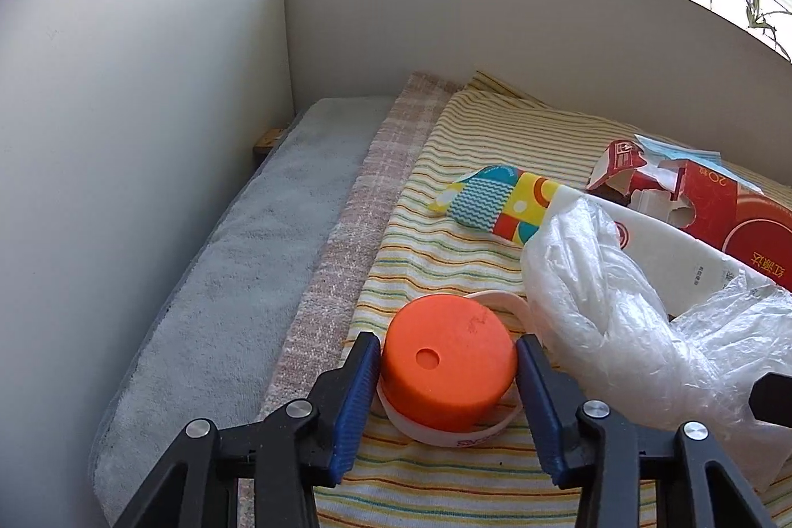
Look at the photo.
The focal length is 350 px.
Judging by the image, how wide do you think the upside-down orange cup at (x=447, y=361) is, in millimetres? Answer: Around 42 millimetres
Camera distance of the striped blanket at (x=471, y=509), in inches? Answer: Around 3.7 inches
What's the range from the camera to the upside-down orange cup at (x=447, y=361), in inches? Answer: Around 4.2 inches
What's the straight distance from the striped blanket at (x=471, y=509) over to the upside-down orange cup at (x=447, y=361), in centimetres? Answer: Around 5.3 centimetres
